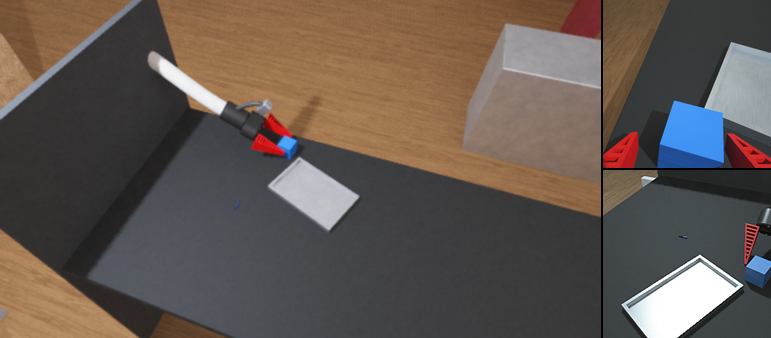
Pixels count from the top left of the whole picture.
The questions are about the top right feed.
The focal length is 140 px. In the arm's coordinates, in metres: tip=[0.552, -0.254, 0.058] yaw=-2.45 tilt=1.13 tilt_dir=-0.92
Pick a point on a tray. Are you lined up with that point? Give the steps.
Tray: at (770, 102)
Where the gripper would land if lowered straight down: (677, 153)
Offset right in the picture ≈ 0.128 m
Offset up in the picture ≈ 0.075 m
Picture right, in the arm's axes = (cos(yaw), sin(yaw)) = (cos(-2.45), sin(-2.45)) = (-0.770, -0.638)
Picture up, in the arm's axes = (-sin(yaw), cos(yaw)) = (0.638, -0.770)
Move = offset right × picture right + offset up × picture up = 0.128 × (-0.770, -0.638) + 0.075 × (0.638, -0.770) = (-0.051, -0.139) m
Target = tip + move = (0.552, -0.254) + (-0.051, -0.139) = (0.501, -0.393) m
Distance to move = √((-0.051)² + (-0.139)²) = 0.148 m
Lined up (within 0.02 m)? 0.148 ≥ 0.02, so no
